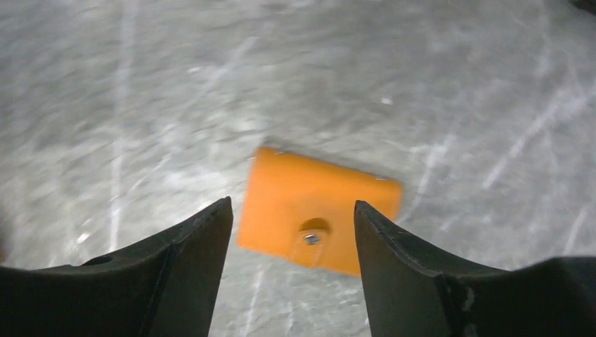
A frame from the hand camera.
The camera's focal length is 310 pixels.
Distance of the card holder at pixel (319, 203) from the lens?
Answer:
Approx. 22.0 cm.
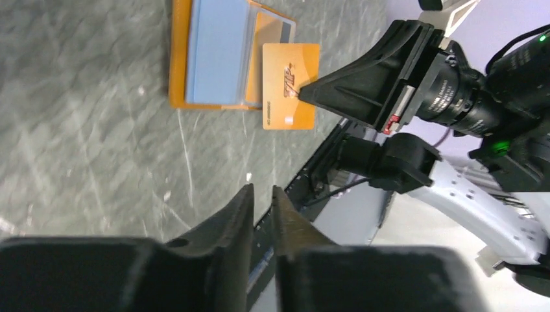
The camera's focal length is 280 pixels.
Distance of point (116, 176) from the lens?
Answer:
Approx. 21.3 cm.
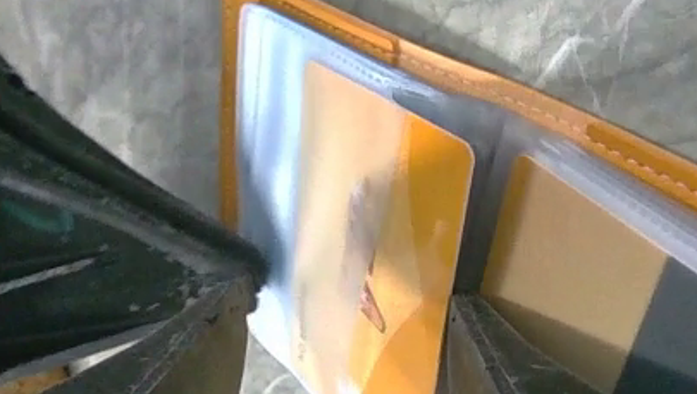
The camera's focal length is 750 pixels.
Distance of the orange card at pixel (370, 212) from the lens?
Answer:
Approx. 15.4 cm.
